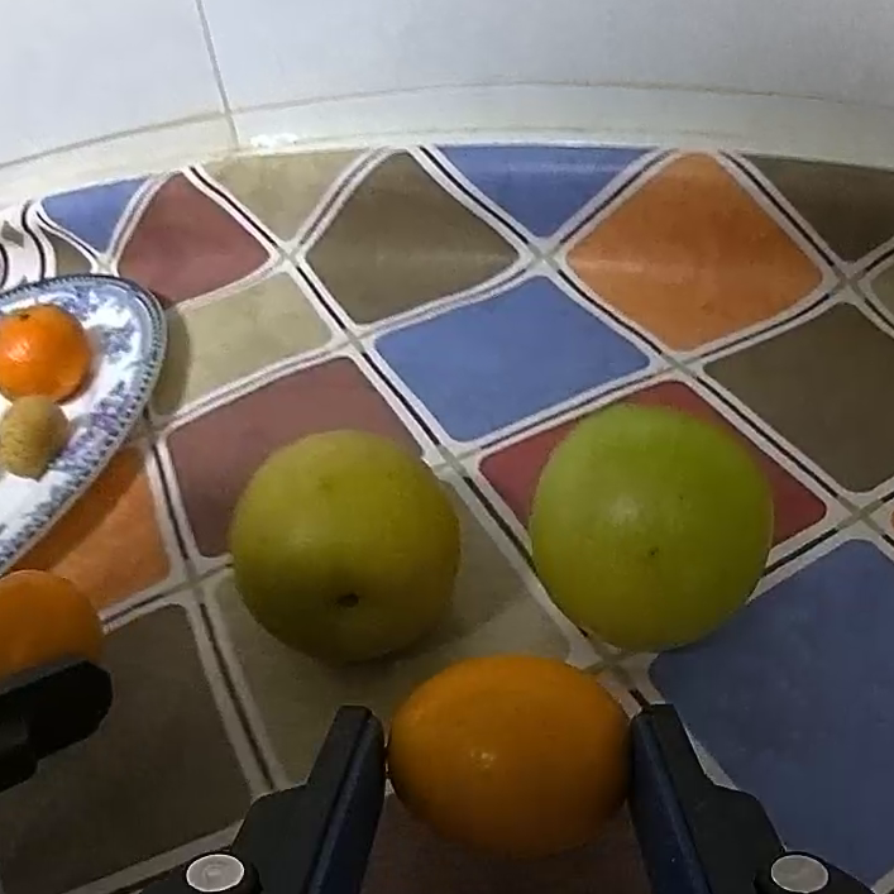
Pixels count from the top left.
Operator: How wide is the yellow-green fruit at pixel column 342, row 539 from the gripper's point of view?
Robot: 47 millimetres
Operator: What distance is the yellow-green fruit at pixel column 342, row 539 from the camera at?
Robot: 145 millimetres
